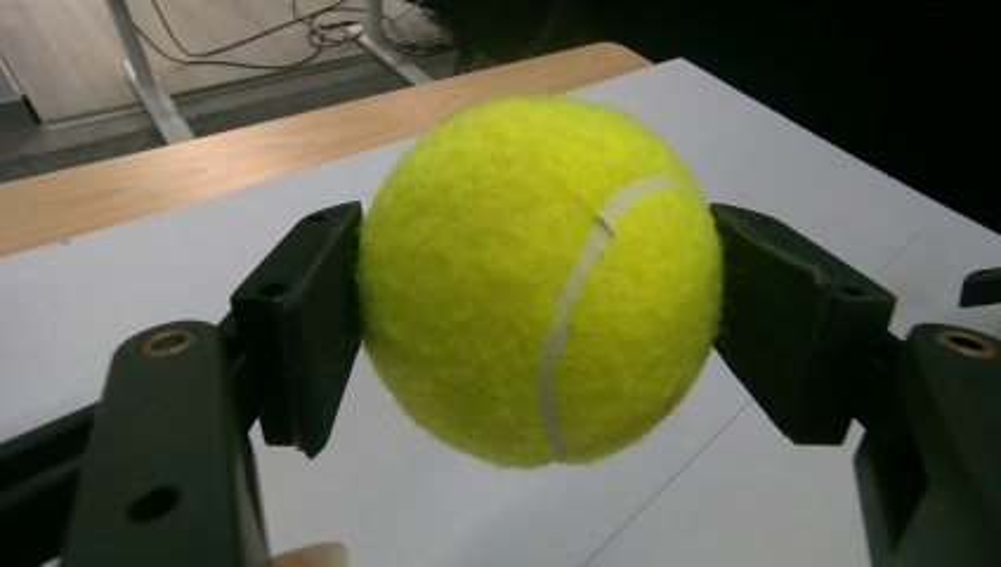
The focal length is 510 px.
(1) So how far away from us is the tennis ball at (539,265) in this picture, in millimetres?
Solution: About 63 millimetres.
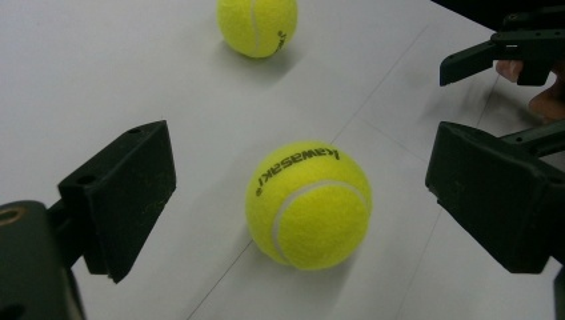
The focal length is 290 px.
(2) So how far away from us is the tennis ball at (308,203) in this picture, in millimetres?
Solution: About 125 millimetres.
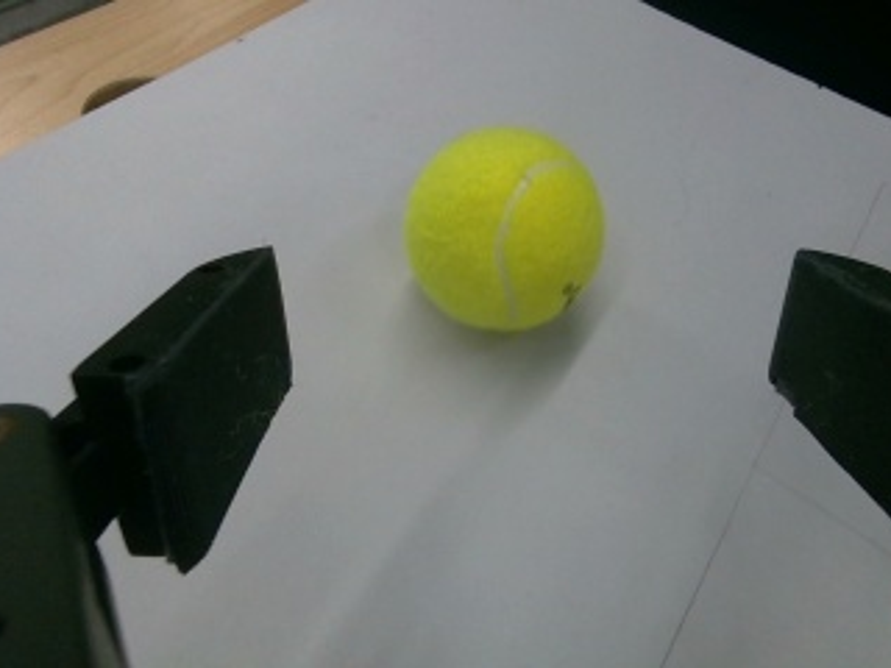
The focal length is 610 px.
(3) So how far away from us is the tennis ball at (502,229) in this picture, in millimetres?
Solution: About 175 millimetres.
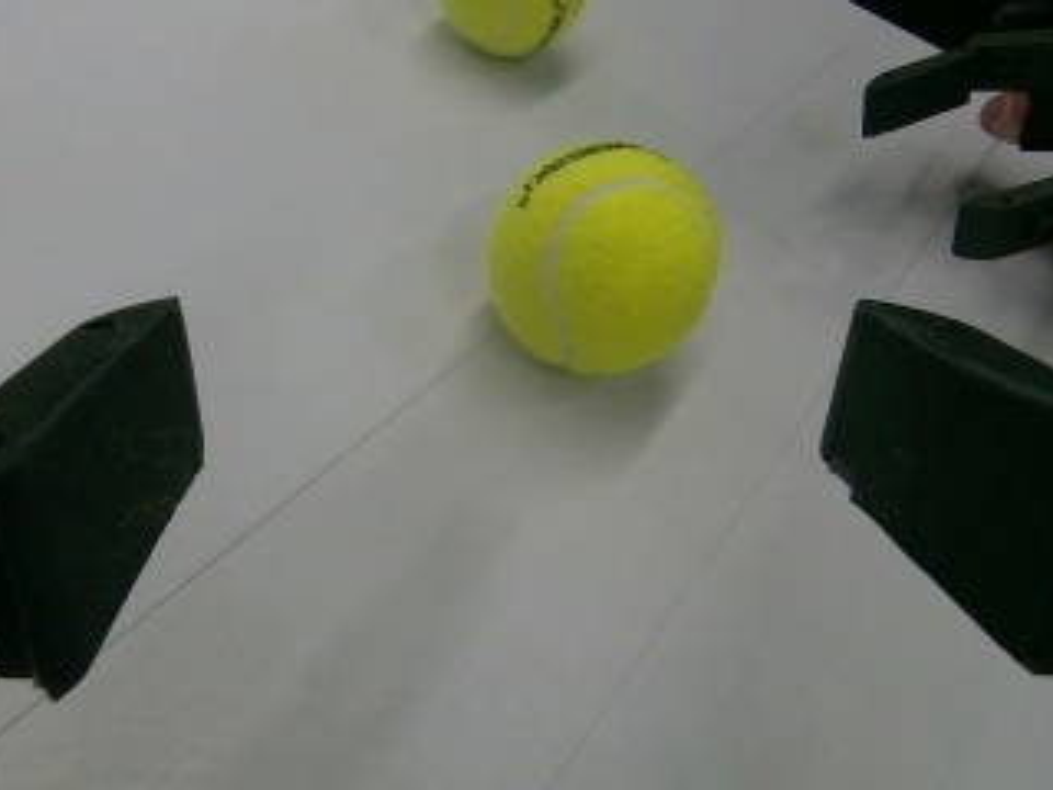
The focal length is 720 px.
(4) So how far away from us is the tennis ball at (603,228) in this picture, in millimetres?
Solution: About 179 millimetres.
